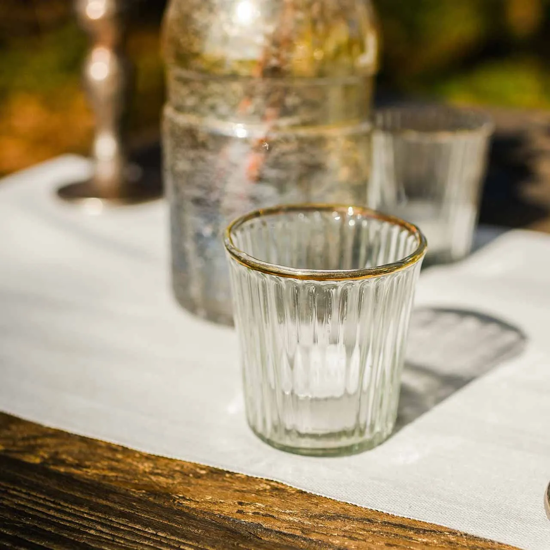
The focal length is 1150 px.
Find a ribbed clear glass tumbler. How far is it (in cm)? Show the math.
Position in the image: (322, 321)
Opposite edges: (322, 453), (324, 204)
Size in pixels = √((324 - 322)² + (453 - 204)²) = 249 px
Physical size ≈ 10.2 cm
Distance from the camera = focal length × physical size / size in pixels = 1150 × 10.2 / 249 = 47.1 cm
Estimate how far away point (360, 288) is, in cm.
44.9
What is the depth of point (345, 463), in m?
0.466
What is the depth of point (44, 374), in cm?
53.1
